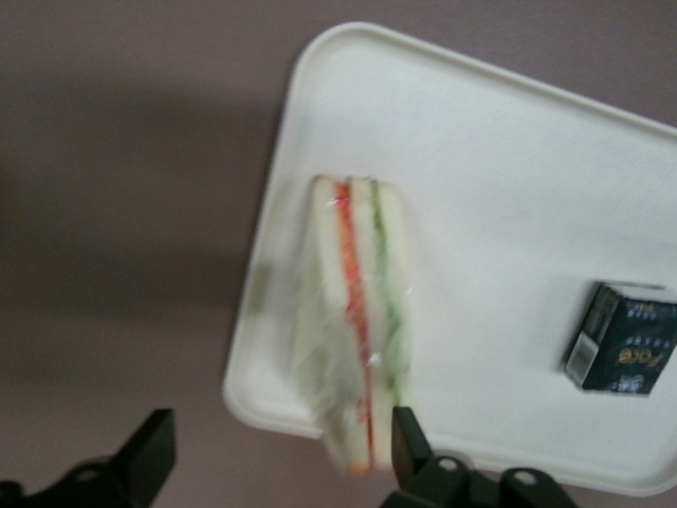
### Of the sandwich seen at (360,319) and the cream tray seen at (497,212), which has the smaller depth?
It's the sandwich.

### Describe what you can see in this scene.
A white tray with rounded corners sits on a brownish surface, holding a wrapped sandwich and a small dark box. The sandwich hangs over the tray's edge near one of the black gripper's two fingers. The other finger is at the lower left, over the bare surface.

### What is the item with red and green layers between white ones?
A sandwich

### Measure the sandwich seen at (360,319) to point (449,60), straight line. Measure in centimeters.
Somewhere around 14.8 cm.

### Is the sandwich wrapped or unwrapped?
Wrapped in clear plastic

